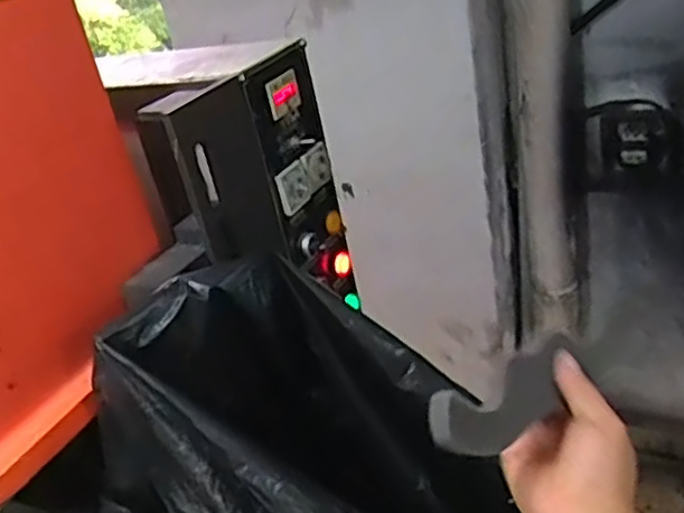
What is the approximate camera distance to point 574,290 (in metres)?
1.698

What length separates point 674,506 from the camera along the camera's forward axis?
1.835 m

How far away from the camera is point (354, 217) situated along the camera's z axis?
5.683 ft

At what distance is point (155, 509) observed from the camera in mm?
651

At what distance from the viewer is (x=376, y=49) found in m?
1.437

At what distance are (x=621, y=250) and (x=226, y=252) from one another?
3.856 feet

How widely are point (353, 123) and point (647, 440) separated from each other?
3.645 feet

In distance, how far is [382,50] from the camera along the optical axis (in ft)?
4.708

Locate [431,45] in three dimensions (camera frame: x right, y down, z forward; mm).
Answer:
(165, -388, 1375)

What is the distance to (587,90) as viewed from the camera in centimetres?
148.2

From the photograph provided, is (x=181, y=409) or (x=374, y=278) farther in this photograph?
(x=374, y=278)

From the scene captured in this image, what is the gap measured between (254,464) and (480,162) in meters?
1.015

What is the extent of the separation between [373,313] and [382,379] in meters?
1.132

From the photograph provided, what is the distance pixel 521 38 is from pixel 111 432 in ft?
3.527

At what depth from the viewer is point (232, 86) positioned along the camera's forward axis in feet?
2.385

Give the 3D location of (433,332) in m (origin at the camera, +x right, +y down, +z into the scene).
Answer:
(0.224, 0.184, 1.819)

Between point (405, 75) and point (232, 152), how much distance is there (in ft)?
2.559

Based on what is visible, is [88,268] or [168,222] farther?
[168,222]

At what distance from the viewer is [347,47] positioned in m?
1.474

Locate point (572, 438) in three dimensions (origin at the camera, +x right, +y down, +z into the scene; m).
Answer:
(0.150, 0.118, 0.487)

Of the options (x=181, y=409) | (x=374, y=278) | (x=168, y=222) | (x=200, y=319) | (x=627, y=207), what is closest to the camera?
(x=181, y=409)

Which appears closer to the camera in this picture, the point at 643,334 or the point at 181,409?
the point at 181,409

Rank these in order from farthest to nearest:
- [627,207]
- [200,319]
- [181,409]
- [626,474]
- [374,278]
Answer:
[374,278]
[627,207]
[200,319]
[181,409]
[626,474]
